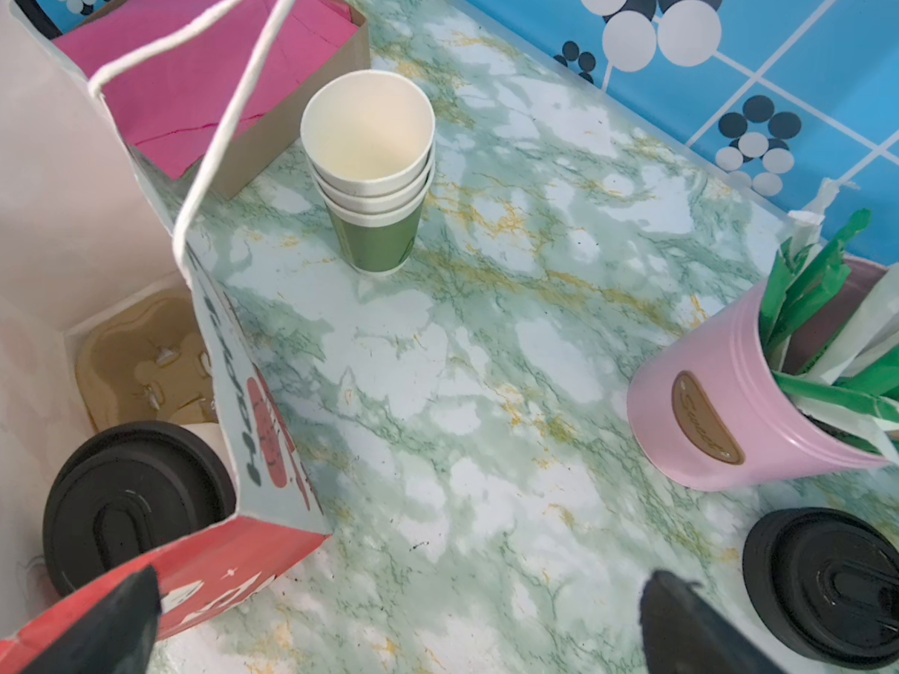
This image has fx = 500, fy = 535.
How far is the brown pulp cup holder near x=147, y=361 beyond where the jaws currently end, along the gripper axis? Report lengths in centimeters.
28.1 cm
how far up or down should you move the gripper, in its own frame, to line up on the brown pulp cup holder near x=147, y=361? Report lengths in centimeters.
12.1 cm down
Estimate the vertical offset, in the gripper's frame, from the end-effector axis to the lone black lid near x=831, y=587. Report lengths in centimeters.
19.7 cm down
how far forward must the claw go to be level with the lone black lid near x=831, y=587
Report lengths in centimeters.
15.1 cm
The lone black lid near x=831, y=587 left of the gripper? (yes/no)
No
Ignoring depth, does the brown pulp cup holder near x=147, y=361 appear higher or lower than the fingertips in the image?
Higher
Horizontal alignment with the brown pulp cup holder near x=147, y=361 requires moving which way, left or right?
Left
